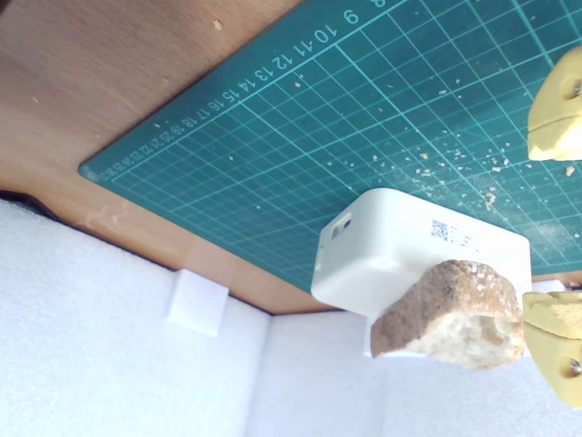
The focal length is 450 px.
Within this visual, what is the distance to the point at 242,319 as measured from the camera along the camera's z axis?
2.190 ft

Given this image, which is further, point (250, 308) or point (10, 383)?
point (250, 308)

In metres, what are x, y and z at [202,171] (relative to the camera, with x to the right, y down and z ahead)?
(-0.070, -0.037, 0.356)

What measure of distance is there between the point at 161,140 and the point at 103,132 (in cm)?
4.8

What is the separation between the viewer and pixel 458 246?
0.324 metres

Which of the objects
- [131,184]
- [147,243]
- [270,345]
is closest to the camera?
[131,184]

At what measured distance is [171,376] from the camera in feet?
1.845

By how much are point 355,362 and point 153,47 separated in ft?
1.446

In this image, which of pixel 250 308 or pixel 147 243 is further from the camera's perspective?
pixel 250 308

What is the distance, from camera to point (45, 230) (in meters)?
0.490

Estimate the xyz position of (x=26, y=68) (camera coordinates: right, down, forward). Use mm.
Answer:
(-168, -95, 289)

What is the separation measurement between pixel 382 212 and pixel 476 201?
67 mm

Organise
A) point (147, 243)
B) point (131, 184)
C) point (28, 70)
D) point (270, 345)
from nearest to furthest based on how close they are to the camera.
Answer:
point (28, 70), point (131, 184), point (147, 243), point (270, 345)

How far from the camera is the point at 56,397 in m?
0.462

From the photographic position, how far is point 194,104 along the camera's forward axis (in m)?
0.285

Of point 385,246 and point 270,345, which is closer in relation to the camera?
point 385,246

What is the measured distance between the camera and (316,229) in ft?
1.341

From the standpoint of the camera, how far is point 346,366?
1.858ft

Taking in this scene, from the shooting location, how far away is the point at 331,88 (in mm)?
249

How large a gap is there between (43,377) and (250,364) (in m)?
0.287

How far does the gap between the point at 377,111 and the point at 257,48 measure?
0.075 meters

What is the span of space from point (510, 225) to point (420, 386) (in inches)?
8.91

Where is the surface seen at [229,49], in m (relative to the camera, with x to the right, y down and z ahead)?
(-0.033, -0.090, 0.241)
